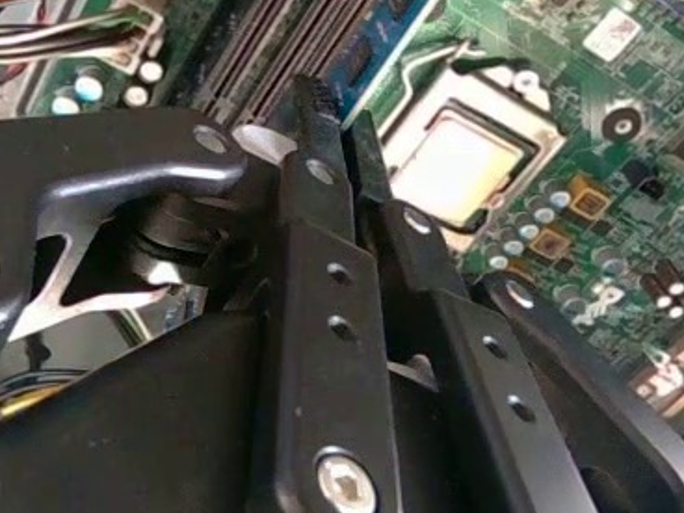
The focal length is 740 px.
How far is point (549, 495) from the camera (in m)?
0.072
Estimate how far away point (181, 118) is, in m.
0.117
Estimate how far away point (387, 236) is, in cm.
12.0
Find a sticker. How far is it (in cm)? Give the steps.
Pixel: (616, 30)
Endpoints: (595, 54), (628, 17)
Size in pixels = √((628 − 595)² + (54 − 17)²) = 50 px
True size ≈ 1.3 cm
Depth = focal length × true size / size in pixels = 740 × 1.3 / 50 = 19.2 cm
